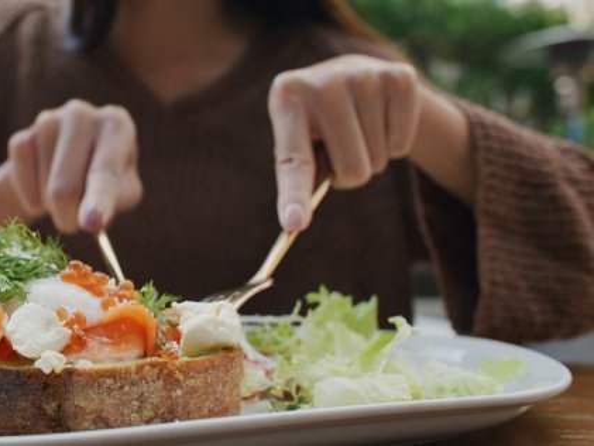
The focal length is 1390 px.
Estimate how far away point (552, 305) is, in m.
0.838
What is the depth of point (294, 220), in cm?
67.5
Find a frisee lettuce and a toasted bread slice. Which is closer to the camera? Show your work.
Frisee lettuce: pixel (357, 360), depth ≈ 65.1 cm
Toasted bread slice: pixel (61, 394), depth ≈ 52.4 cm
Depths: 52.4 < 65.1
Closer: toasted bread slice
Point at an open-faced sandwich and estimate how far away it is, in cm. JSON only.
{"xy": [45, 345], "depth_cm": 51.9}
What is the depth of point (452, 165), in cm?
86.4
